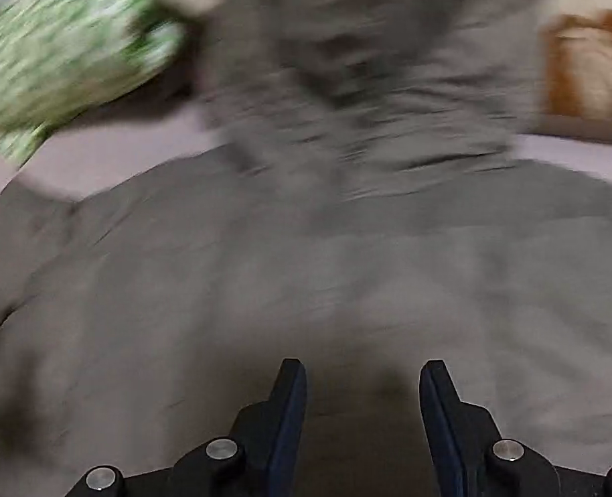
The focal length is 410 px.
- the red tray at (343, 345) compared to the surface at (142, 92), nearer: not in view
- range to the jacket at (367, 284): 219 millimetres
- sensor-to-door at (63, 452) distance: not in the image
